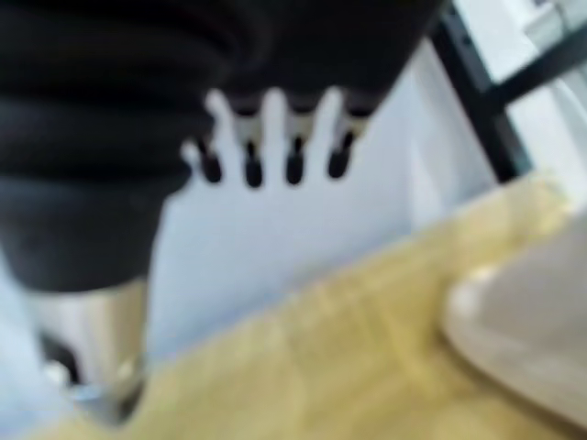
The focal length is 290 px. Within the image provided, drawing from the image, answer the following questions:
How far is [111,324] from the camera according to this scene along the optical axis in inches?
2.52

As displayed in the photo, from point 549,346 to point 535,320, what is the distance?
0.046ft

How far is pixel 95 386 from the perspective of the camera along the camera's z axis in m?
0.070

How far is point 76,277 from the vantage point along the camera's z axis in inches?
2.19

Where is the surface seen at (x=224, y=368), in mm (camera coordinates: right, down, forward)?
(-34, 83, 179)

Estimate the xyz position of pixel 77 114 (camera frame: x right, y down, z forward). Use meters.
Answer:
(-0.030, -0.018, 0.043)

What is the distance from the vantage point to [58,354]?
0.063 m

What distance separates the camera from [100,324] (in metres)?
0.063

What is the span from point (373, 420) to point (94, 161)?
0.636ft

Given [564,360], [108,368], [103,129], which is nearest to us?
[103,129]

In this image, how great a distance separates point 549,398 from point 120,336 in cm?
20.6

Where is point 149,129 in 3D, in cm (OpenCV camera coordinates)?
(-2.2, -1.8, 5.0)

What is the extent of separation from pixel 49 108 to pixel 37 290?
3.5 centimetres

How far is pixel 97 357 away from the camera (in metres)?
0.066

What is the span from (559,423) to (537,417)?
0.50 inches

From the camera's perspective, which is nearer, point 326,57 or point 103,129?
point 103,129

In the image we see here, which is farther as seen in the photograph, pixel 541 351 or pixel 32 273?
pixel 541 351

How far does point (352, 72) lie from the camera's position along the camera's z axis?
7.8cm

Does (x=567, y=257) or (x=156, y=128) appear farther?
(x=567, y=257)

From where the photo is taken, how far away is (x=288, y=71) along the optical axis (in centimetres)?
7.3

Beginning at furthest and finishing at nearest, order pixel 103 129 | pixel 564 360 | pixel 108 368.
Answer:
pixel 564 360 → pixel 108 368 → pixel 103 129

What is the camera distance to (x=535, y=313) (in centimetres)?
16.1

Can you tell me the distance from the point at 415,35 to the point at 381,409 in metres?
0.188
